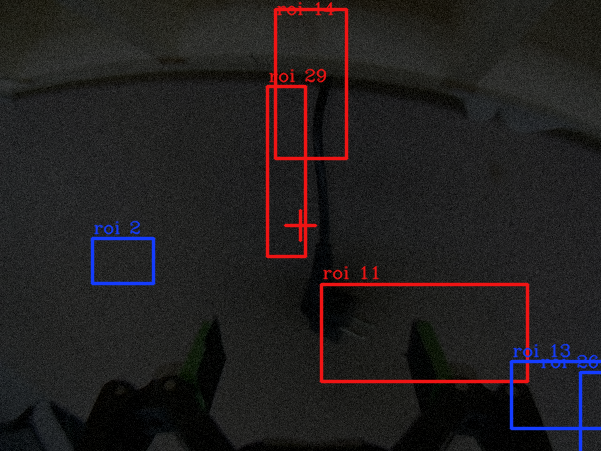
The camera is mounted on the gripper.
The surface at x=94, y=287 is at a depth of 29.7 cm.
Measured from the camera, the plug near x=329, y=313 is 22.0 cm away.
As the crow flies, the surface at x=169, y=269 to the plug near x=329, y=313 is 14.5 cm.
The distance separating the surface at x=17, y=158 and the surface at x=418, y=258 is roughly 46.3 cm.
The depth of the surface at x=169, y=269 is 27.7 cm.
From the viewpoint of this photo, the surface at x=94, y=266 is 29.4 cm away.
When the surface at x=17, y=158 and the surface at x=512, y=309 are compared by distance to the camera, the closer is the surface at x=512, y=309.
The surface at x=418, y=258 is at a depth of 24.0 cm.
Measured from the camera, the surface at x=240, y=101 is 25.4 cm away.
